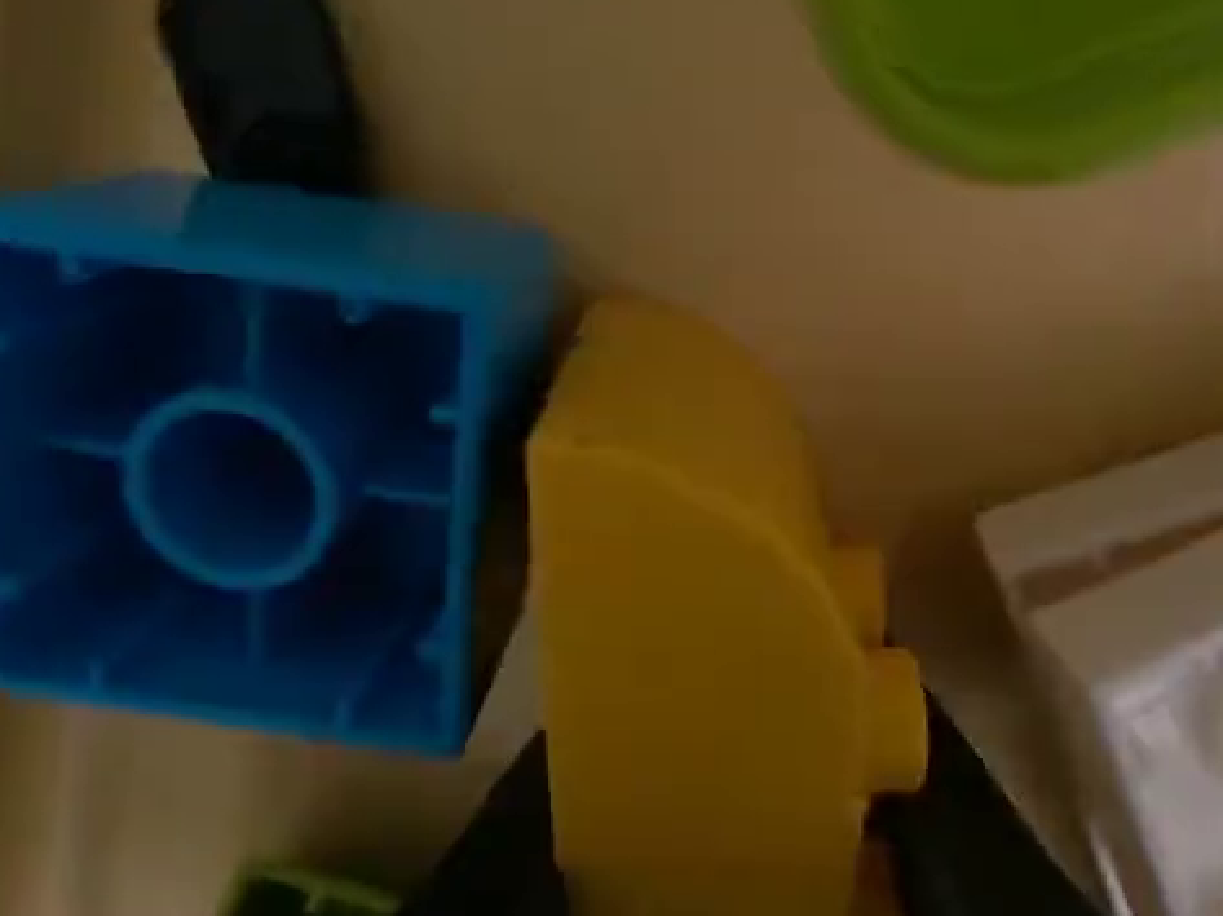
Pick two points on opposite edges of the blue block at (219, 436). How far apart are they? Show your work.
Real size ≈ 3.7 cm
Opposite edges: (178, 713), (257, 186)
Size in pixels = √((257 - 178)² + (713 - 186)²) = 533 px
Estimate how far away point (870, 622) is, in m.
0.070
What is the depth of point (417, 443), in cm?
7.2
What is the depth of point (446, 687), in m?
0.065
